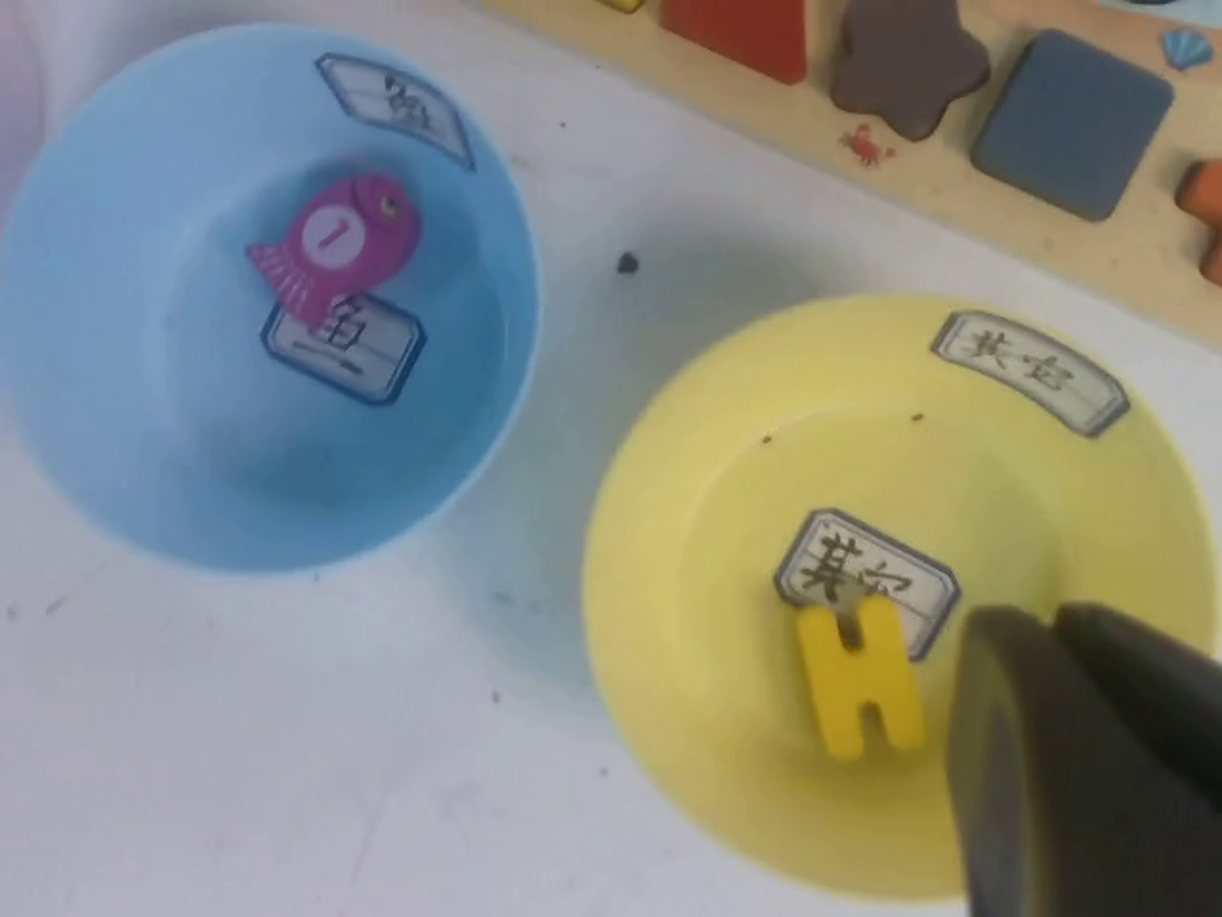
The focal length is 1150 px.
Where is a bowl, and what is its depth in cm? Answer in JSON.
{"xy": [667, 476], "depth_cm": 24.6}
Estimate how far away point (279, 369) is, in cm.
28.5
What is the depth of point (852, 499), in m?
0.263
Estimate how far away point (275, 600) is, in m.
0.287
